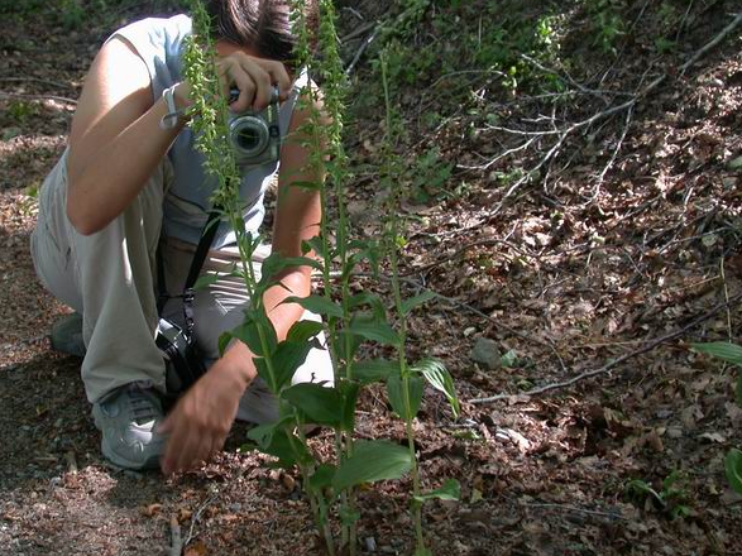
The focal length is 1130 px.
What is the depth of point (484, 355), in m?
3.648
